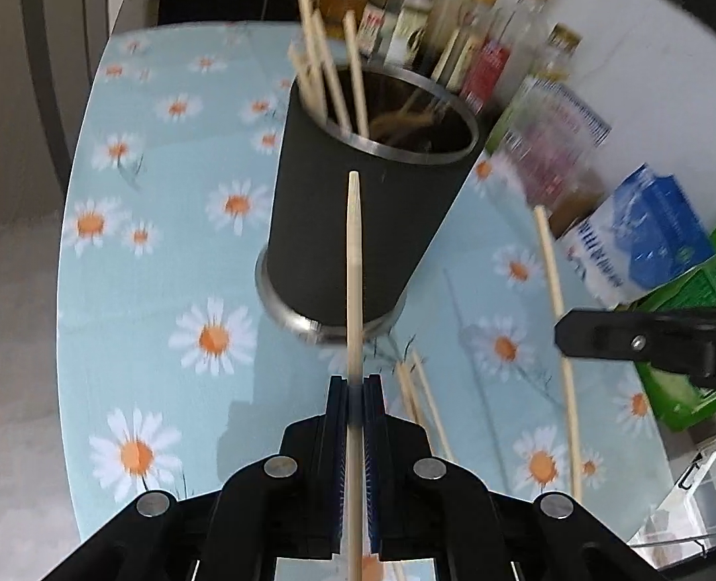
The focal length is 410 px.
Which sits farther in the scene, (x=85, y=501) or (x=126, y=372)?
(x=126, y=372)

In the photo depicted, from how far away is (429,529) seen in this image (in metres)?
0.07

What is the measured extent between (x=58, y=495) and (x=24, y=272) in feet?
2.67

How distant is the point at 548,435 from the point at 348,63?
312 millimetres

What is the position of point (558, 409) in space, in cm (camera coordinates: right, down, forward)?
(17.1, 10.2, 30.8)

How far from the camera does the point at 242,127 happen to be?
0.42m

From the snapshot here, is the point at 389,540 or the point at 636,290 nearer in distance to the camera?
the point at 389,540

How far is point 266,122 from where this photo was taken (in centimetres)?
43.6

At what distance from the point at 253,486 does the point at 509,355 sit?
29.7cm

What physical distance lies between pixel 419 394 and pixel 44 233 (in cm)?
160.5

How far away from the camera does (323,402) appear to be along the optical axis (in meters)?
0.27

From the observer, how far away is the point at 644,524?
0.839 ft

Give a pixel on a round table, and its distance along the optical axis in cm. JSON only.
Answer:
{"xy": [144, 347], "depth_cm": 25.7}

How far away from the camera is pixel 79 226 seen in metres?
0.29

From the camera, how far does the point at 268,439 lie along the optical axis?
0.808ft

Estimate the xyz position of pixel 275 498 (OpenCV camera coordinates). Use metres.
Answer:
(-0.017, 0.042, 0.073)

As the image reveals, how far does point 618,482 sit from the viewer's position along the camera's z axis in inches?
10.92

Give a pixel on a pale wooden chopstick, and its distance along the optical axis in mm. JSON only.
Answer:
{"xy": [354, 268], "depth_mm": 146}

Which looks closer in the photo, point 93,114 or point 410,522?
point 410,522
